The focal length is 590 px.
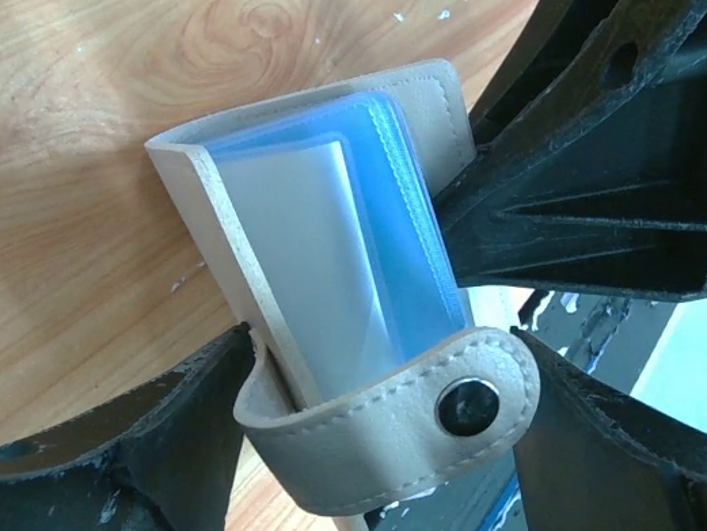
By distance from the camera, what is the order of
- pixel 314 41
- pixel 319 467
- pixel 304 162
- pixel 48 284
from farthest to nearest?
pixel 314 41, pixel 48 284, pixel 304 162, pixel 319 467

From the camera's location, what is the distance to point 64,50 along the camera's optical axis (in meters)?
0.144

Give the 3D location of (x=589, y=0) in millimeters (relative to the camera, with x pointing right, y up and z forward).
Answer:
(51, 57, 123)

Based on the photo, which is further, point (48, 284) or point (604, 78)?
point (48, 284)

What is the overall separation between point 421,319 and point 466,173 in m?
0.036

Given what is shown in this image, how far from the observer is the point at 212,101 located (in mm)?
170

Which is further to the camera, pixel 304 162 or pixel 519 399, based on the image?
pixel 304 162

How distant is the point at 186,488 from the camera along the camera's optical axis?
9.7 centimetres

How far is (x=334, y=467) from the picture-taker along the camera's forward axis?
0.310 feet

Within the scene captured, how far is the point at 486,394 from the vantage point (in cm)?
9.3

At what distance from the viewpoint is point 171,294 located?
0.166 metres

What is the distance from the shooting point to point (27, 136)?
14.1 centimetres

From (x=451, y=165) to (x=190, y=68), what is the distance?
79 mm

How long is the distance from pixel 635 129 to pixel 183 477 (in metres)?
0.108

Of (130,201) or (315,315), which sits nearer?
(315,315)

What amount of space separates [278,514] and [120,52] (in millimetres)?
149

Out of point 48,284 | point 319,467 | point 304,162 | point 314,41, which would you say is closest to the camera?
point 319,467

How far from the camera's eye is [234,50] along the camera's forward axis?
17.3 centimetres

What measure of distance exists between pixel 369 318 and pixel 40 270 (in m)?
0.082

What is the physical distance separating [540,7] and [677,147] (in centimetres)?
4.6

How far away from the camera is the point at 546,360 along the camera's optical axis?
0.115 m

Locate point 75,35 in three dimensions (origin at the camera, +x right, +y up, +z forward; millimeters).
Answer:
(-67, 56, 145)

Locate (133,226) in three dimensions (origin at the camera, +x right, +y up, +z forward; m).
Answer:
(-0.058, 0.010, 0.158)
